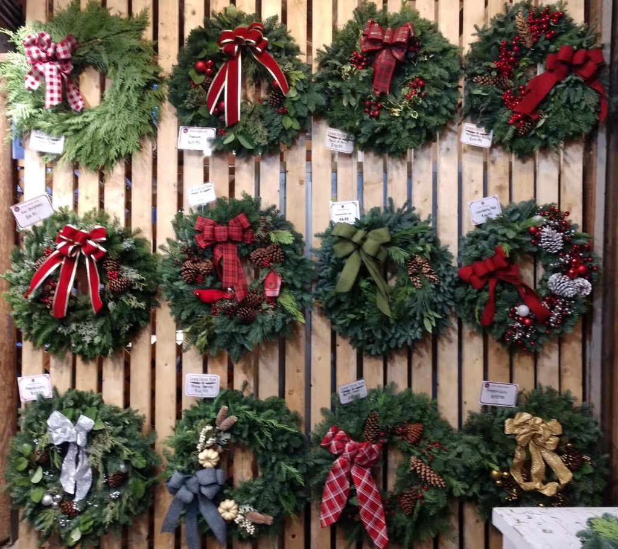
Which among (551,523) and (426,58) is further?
(426,58)

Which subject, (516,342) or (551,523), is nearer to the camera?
(551,523)

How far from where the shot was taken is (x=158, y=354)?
2.44m

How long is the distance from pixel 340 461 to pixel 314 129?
5.34 ft

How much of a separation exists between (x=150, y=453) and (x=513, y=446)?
173 centimetres

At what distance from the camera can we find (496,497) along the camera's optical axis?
2.26m

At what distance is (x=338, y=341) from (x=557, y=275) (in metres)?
1.10

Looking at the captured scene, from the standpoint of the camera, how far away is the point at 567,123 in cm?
234

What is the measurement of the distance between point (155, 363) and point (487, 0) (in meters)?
2.54

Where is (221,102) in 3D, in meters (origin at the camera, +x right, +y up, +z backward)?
(-0.43, 0.85, -2.38)

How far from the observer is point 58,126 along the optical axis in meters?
2.39

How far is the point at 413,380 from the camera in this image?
8.02ft

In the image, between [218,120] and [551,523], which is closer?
[551,523]

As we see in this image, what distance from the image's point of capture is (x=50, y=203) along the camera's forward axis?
2.47 metres

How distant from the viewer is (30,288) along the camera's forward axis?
7.44 feet

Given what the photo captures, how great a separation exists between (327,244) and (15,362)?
1.69 m

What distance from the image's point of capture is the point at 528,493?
2.23 m

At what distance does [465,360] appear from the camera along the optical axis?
245cm

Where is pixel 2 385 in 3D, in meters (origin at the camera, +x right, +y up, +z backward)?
(-1.52, -0.55, -2.40)

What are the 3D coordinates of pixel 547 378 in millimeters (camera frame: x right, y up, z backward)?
(1203, -524, -2436)

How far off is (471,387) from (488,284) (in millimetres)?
543
